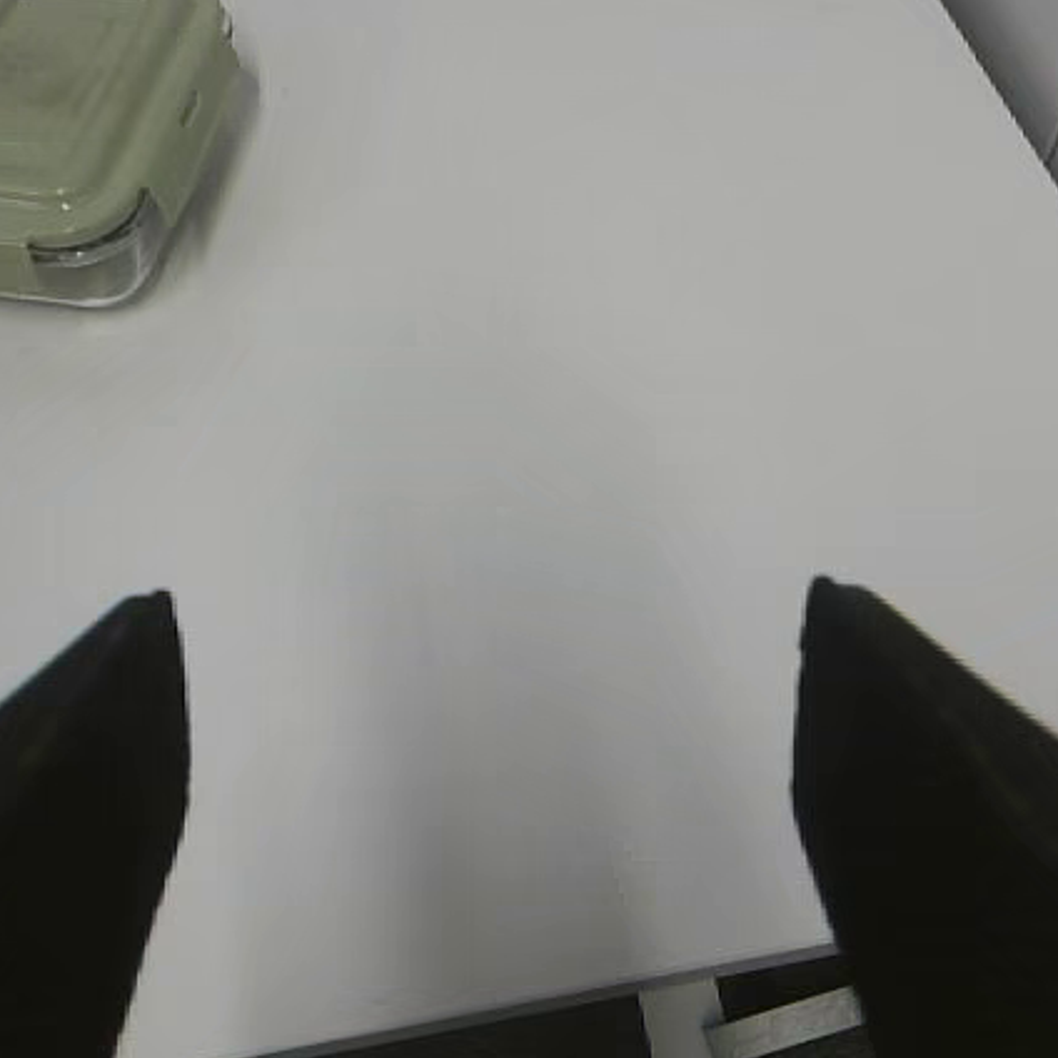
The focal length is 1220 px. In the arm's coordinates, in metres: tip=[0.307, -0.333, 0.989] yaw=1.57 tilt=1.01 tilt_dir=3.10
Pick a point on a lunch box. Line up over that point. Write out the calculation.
Lunch box: pixel (48, 126)
Going straight down, the gripper lands at: (420, 1014)
Error right in the image ≈ -0.128 m
Error up in the image ≈ 0.265 m
Image right, in the arm's axes = (cos(yaw), sin(yaw)) = (cos(1.57), sin(1.57)) = (0.001, 1.000)
Image up, in the arm's axes = (-sin(yaw), cos(yaw)) = (-1.000, 0.001)
Move = error right × image right + error up × image up = -0.128 × (0.001, 1.000) + 0.265 × (-1.000, 0.001) = (-0.265, -0.128) m
Target = tip + move = (0.307, -0.333) + (-0.265, -0.128) = (0.042, -0.461) m
Length of the move = √((-0.265)² + (-0.128)²) = 0.294 m
Already lined up (within 0.02 m)? 0.294 ≥ 0.02, so no
